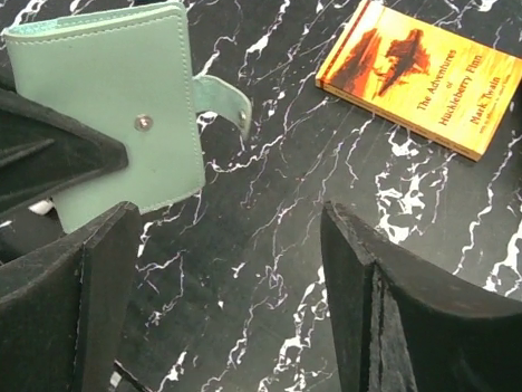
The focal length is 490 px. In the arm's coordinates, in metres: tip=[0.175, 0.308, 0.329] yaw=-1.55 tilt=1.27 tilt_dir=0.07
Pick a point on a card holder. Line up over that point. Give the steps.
Card holder: pixel (103, 66)
Spot straight below the gripper: (301, 307)
Offset right in the image ≈ -0.059 m
Offset up in the image ≈ 0.072 m
Image right, in the arm's axes = (cos(yaw), sin(yaw)) = (cos(-1.55), sin(-1.55)) = (0.021, -1.000)
Image up, in the arm's axes = (-sin(yaw), cos(yaw)) = (1.000, 0.021)
Move = offset right × image right + offset up × image up = -0.059 × (0.021, -1.000) + 0.072 × (1.000, 0.021) = (0.071, 0.061) m
Goal = tip + move = (0.175, 0.308) + (0.071, 0.061) = (0.246, 0.369) m
Length of the move = √(0.071² + 0.061²) = 0.094 m
Lined up before the move (within 0.02 m)? 0.094 ≥ 0.02, so no
